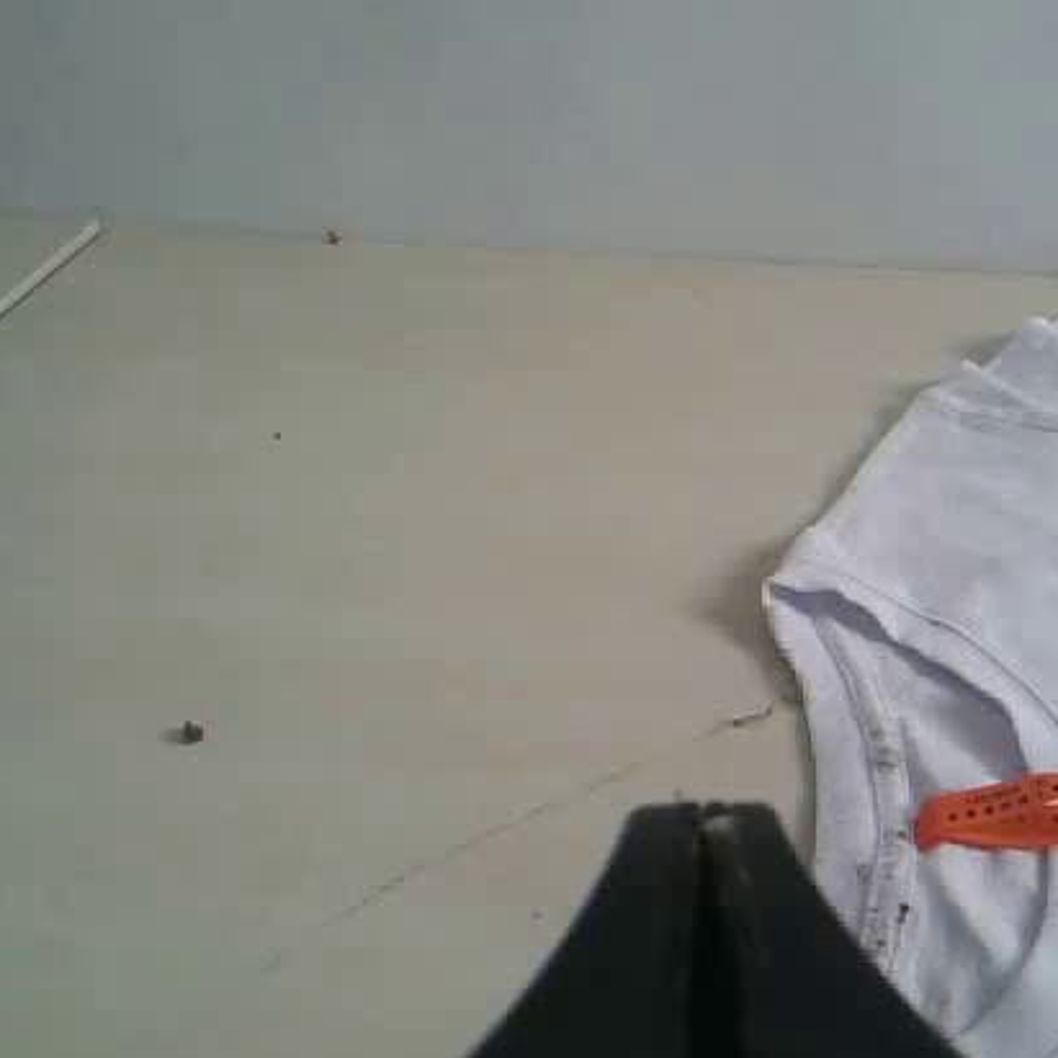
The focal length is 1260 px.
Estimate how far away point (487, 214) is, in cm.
66.2
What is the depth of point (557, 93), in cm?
62.0
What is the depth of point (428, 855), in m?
0.336
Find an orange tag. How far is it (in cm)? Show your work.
Pixel: (1043, 809)
Endpoints: (1010, 781), (1010, 845)
Size in the image = 845 - 781 = 64 px
True size ≈ 1.7 cm
Depth = focal length · true size / size in the image = 1260 · 1.7 / 64 = 33.5 cm
